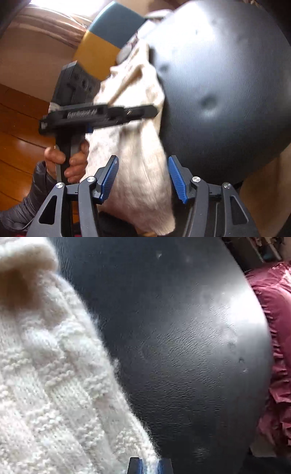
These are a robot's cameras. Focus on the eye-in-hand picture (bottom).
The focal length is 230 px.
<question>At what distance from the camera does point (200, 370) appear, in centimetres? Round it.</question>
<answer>23 centimetres</answer>
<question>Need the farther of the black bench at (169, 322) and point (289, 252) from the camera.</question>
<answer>Point (289, 252)</answer>
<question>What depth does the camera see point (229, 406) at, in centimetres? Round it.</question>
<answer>24 centimetres</answer>
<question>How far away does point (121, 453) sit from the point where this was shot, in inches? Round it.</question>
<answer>5 inches</answer>
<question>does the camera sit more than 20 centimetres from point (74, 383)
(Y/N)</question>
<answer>N</answer>
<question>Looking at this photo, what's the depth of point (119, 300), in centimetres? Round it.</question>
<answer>19 centimetres</answer>
